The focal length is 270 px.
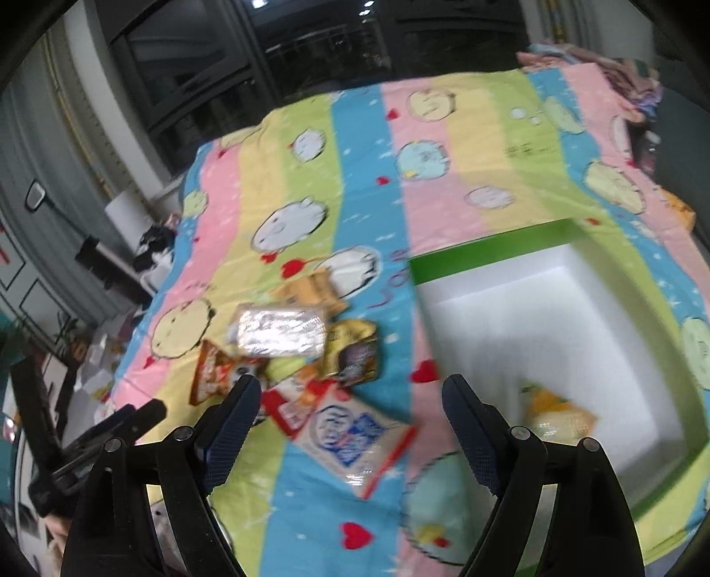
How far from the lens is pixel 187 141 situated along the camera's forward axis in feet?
3.238

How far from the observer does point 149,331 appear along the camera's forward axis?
1.324 feet

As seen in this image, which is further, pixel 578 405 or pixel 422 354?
pixel 422 354

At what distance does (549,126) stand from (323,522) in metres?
0.692

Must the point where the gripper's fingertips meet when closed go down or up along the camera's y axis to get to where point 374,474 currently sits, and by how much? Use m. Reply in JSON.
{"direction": "down", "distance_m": 0.092}

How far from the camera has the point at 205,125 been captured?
0.946m

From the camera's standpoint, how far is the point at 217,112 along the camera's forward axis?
0.907 m

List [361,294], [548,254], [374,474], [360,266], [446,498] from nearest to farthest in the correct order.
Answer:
[446,498] < [374,474] < [548,254] < [361,294] < [360,266]

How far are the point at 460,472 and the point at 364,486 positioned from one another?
0.072 m

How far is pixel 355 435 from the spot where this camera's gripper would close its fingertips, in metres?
0.098

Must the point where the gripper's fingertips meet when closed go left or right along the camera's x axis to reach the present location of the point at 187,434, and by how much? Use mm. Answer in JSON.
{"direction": "left", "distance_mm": 52}

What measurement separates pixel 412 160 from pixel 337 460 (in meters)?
0.521

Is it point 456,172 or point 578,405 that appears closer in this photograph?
point 578,405

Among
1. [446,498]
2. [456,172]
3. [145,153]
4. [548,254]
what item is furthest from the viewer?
[145,153]

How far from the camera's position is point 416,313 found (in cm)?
28.3

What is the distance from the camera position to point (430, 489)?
162mm

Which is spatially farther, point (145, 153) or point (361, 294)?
point (145, 153)

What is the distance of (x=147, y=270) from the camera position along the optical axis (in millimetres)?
607

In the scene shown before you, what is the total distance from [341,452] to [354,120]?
58.3 centimetres

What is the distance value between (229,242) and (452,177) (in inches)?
18.59

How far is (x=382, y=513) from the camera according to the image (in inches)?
6.23

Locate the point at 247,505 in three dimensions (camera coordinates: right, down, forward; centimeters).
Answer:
(-9.6, 18.2, 18.5)

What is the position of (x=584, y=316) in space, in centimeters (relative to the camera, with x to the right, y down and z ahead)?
(23.7, 1.3, 20.6)

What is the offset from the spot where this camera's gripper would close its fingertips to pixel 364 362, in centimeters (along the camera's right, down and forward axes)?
(0.9, 1.3, 10.2)

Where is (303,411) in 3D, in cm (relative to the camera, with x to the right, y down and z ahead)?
(-4.5, 9.6, 23.0)

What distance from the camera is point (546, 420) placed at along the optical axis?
140 mm

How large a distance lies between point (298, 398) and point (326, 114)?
0.562 m
